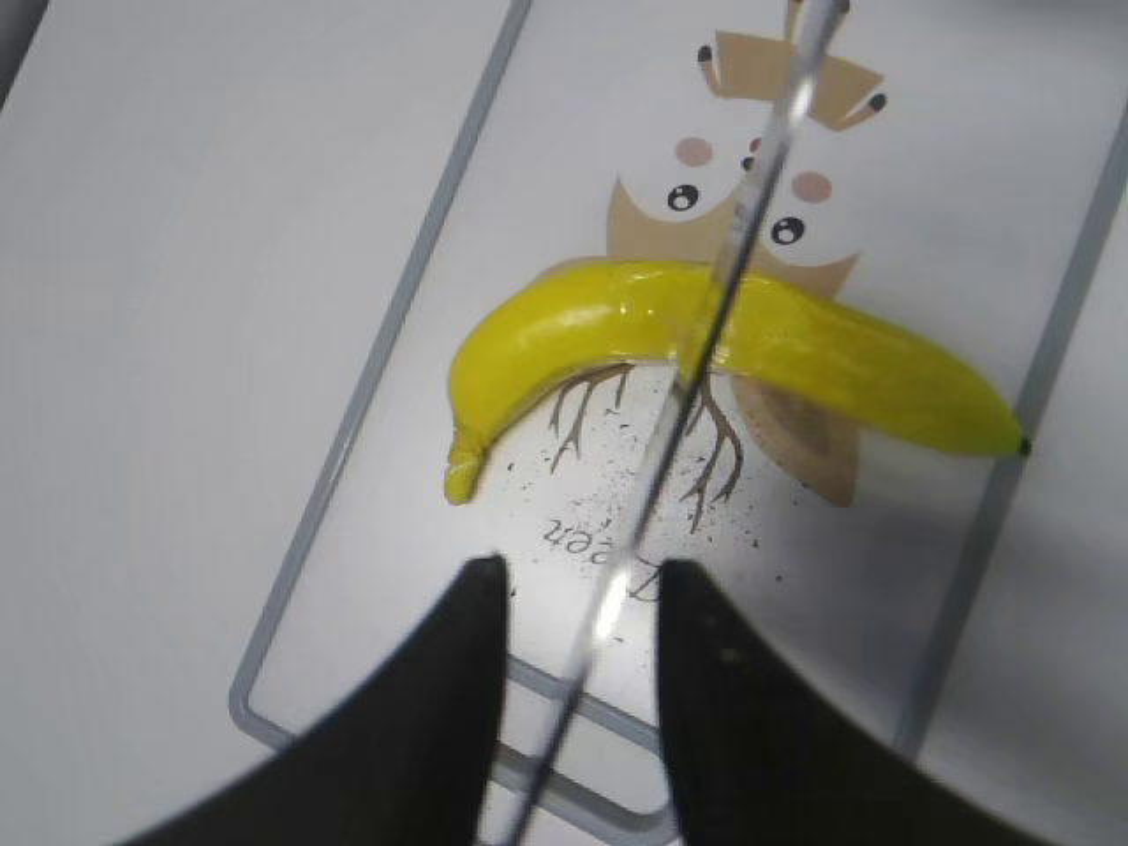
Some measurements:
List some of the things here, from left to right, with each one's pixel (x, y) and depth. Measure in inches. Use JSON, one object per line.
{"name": "yellow toy banana", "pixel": [875, 372], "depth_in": 10.2}
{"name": "white deer print tray", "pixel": [940, 182], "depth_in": 11.5}

